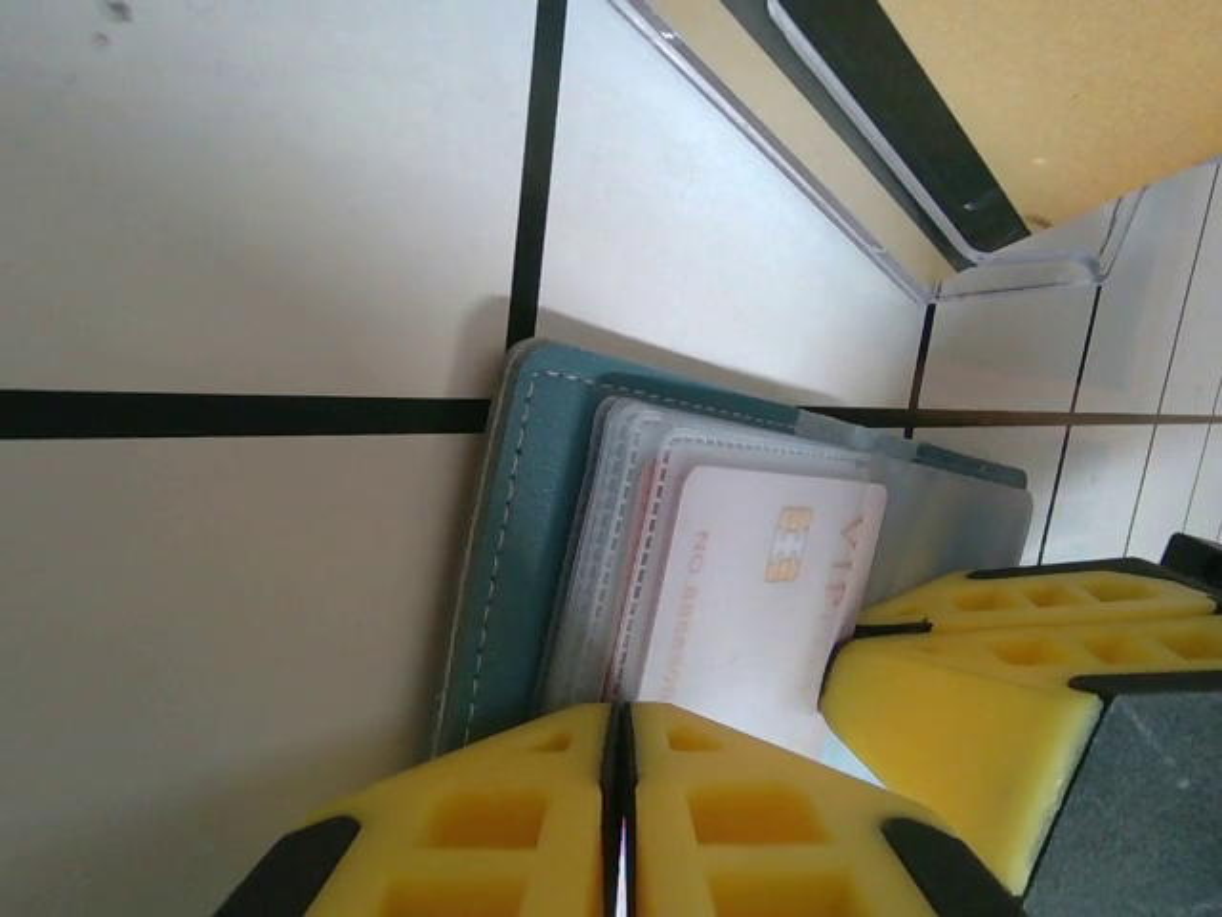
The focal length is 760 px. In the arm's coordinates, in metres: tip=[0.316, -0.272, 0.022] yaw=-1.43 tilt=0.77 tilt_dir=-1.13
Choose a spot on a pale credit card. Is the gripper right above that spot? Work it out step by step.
Pale credit card: pixel (734, 614)
Spot straight below the gripper: (542, 688)
Gap right in the picture: about 0.023 m
Gap up in the picture: about 0.010 m
Picture right, in the arm's axes = (cos(yaw), sin(yaw)) = (cos(-1.43), sin(-1.43)) = (0.140, -0.990)
Picture up, in the arm's axes = (-sin(yaw), cos(yaw)) = (0.990, 0.140)
Move = gap right * picture right + gap up * picture up = 0.023 * (0.140, -0.990) + 0.010 * (0.990, 0.140) = (0.013, -0.021) m
Goal = tip + move = (0.316, -0.272) + (0.013, -0.021) = (0.329, -0.293) m
Length of the move = sqrt(0.013^2 + (-0.021)^2) = 0.025 m
Lined up (within 0.02 m)? 0.025 >= 0.02, so no
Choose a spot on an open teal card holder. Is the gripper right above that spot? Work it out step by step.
Open teal card holder: pixel (499, 556)
Spot straight below the gripper: (542, 688)
Gap right in the picture: about -0.011 m
Gap up in the picture: about 0.025 m
Picture right, in the arm's axes = (cos(yaw), sin(yaw)) = (cos(-1.43), sin(-1.43)) = (0.140, -0.990)
Picture up, in the arm's axes = (-sin(yaw), cos(yaw)) = (0.990, 0.140)
Move = gap right * picture right + gap up * picture up = -0.011 * (0.140, -0.990) + 0.025 * (0.990, 0.140) = (0.023, 0.014) m
Goal = tip + move = (0.316, -0.272) + (0.023, 0.014) = (0.339, -0.258) m
Length of the move = sqrt(0.023^2 + 0.014^2) = 0.027 m
Lined up (within 0.02 m)? 0.027 >= 0.02, so no
